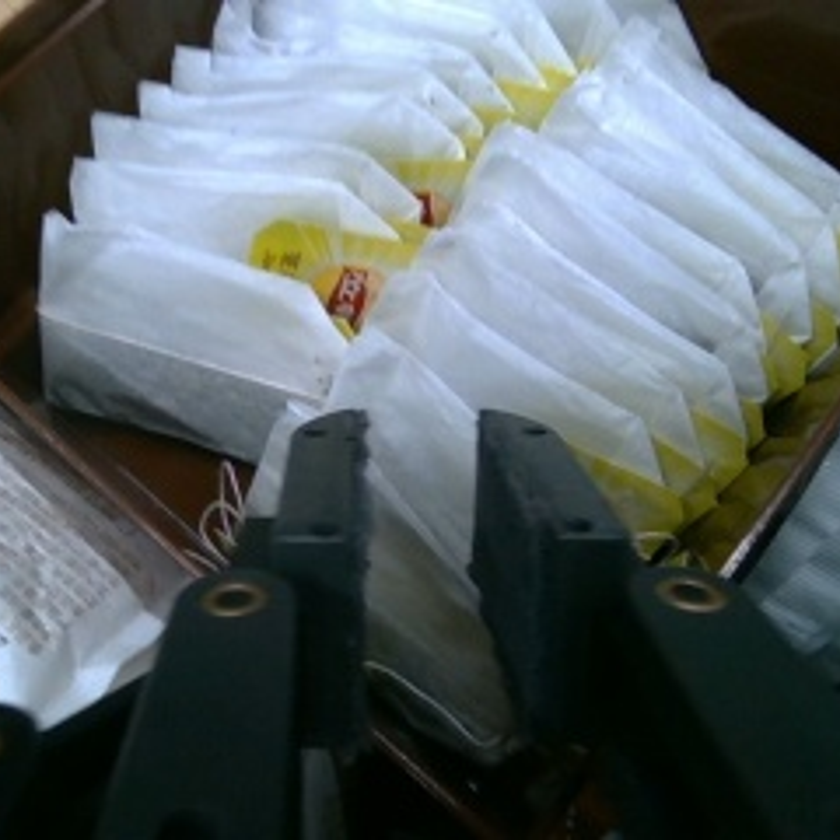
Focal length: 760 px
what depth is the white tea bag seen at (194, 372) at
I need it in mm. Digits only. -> 135
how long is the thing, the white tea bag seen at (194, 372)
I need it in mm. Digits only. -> 54
